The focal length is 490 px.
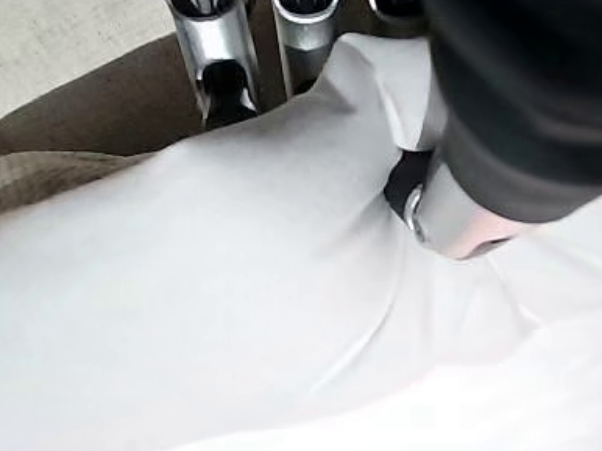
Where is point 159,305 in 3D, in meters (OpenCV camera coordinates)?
(-0.041, 0.024, 0.145)

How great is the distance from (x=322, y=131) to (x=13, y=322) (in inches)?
4.03

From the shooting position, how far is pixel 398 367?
169 mm

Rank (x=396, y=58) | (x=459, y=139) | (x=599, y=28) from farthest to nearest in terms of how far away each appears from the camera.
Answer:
(x=396, y=58) → (x=459, y=139) → (x=599, y=28)

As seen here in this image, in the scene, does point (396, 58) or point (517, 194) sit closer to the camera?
point (517, 194)

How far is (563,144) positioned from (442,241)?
0.047 m

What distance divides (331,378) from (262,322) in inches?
1.37

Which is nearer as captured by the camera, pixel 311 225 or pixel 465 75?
pixel 465 75

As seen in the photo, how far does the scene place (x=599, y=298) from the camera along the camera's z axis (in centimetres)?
20.4

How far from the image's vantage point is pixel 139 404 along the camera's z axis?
6.35 inches

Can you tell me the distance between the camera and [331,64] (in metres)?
0.123

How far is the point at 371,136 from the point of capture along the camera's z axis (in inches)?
4.93

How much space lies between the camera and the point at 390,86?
116 millimetres

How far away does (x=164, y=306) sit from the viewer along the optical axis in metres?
0.146

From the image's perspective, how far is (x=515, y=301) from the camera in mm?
196

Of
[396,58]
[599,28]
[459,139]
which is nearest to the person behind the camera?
[599,28]

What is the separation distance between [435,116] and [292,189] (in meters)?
0.041

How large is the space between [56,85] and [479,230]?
0.477 feet

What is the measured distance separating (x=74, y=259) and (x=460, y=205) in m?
0.103

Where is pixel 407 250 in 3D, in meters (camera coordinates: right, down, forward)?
(0.034, 0.008, 0.151)

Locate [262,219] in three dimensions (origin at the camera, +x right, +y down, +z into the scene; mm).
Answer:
(-10, -2, 133)

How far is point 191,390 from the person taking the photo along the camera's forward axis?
160 mm

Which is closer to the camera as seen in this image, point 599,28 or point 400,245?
point 599,28
